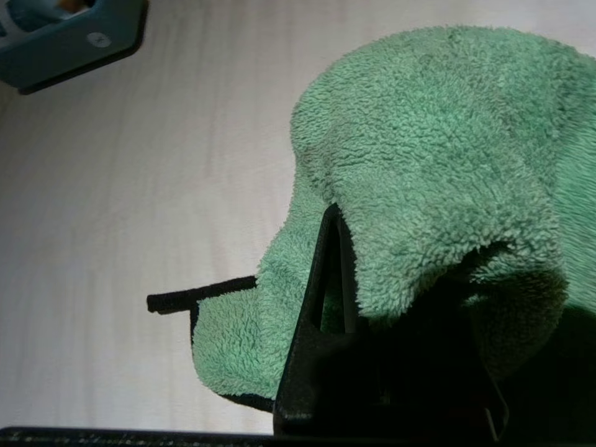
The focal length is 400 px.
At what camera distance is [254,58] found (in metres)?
0.241

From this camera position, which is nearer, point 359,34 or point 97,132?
point 359,34

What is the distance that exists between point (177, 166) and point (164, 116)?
1.63 inches

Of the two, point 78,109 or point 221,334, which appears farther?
point 78,109

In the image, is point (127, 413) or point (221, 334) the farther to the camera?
point (127, 413)

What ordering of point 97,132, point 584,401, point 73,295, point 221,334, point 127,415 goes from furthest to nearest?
point 97,132, point 73,295, point 127,415, point 221,334, point 584,401

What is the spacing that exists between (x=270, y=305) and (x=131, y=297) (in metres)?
0.120

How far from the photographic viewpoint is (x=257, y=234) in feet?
0.642

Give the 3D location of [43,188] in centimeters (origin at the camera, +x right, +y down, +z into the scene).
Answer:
(-16.7, -2.3, 27.9)

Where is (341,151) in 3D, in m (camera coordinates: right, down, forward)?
(0.012, -0.019, 0.105)

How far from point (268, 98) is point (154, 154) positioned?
0.077m

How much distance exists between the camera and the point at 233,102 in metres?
0.235

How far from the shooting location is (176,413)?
0.179 meters

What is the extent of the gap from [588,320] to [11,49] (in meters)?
0.356

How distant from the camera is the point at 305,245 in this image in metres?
0.122

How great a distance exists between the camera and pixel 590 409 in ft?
0.325

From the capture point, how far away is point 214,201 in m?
0.214

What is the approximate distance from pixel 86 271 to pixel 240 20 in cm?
17.7

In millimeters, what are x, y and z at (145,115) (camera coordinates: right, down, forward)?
(-95, -68, 263)

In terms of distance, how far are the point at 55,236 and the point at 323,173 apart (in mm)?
211

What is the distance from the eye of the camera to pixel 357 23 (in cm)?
21.8

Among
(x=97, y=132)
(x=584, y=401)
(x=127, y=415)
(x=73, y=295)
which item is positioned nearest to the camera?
(x=584, y=401)

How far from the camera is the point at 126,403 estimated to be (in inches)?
7.52
